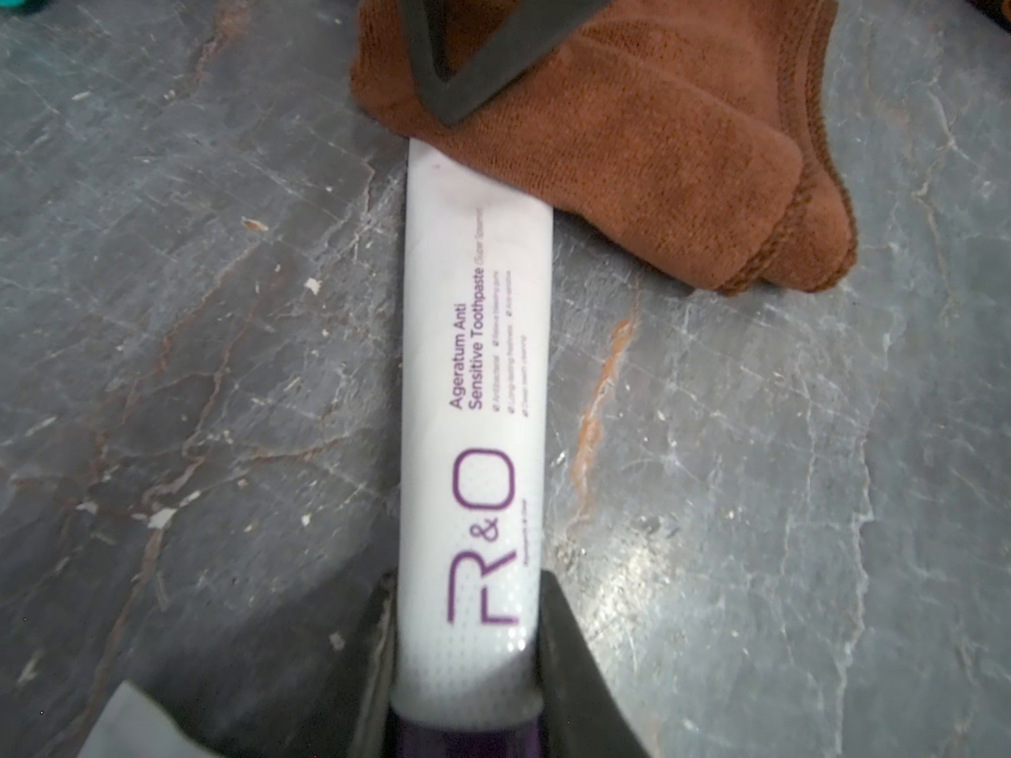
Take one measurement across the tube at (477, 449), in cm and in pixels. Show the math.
Actual size ≈ 3.2 cm
Edge pixels: (402, 448), (544, 451)
Size in the image = √((544 − 402)² + (451 − 448)²) = 142 px
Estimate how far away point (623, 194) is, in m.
0.121
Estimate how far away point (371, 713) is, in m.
0.066
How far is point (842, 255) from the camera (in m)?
0.124
